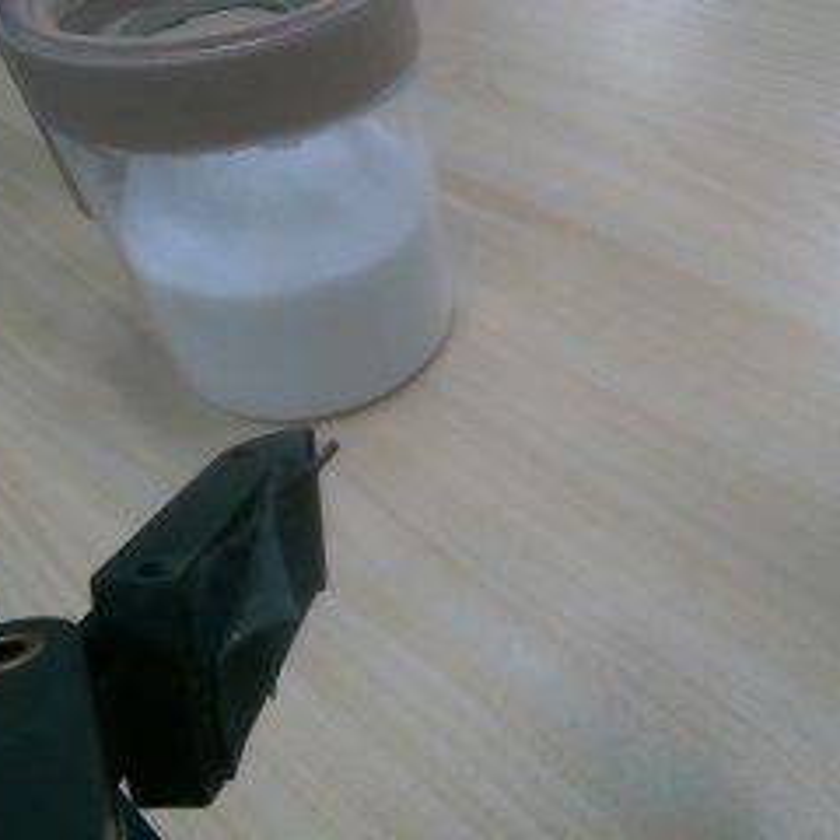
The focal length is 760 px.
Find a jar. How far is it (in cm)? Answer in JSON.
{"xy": [229, 110], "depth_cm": 12.8}
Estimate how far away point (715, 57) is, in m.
0.318
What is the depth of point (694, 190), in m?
0.257
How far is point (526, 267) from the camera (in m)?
0.235
